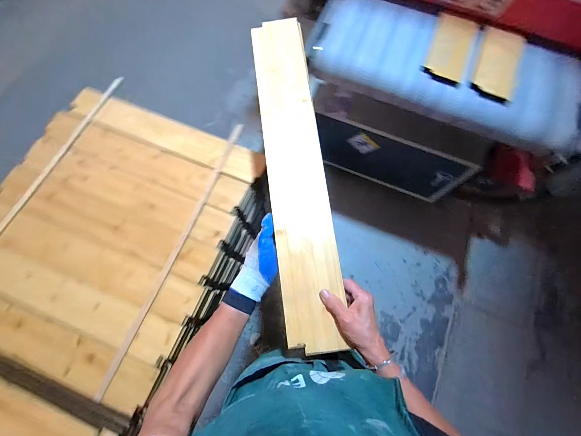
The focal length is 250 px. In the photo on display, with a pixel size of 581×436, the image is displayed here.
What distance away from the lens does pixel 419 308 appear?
54.84 inches

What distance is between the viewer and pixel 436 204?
147.0 centimetres

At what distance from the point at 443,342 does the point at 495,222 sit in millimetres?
756

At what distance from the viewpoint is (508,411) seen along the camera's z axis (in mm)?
1185

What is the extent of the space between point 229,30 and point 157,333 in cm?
199.6

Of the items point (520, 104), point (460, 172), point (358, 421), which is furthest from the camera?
point (460, 172)

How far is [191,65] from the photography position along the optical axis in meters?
1.908

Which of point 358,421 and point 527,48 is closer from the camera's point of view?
point 358,421

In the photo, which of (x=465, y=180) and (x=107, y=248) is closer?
(x=107, y=248)

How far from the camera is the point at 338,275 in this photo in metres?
0.460

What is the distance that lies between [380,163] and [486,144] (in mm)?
479

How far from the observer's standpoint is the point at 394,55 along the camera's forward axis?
801mm

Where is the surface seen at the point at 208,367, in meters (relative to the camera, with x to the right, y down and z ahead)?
(-0.125, 0.230, 0.387)

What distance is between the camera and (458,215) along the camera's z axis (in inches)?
57.88

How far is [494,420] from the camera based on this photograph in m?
1.198

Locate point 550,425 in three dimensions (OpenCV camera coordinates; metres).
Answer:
(1.139, 0.909, 1.100)

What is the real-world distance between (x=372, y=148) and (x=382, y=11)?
561 millimetres

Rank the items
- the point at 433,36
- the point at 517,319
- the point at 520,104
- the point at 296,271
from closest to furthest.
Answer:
the point at 296,271 → the point at 520,104 → the point at 433,36 → the point at 517,319

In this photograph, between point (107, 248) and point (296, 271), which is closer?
point (296, 271)

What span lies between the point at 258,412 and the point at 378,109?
4.144 feet

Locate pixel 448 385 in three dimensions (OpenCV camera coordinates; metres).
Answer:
(0.803, 0.849, 1.278)

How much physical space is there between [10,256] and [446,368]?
1871 mm

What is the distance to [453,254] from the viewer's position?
147.2 centimetres
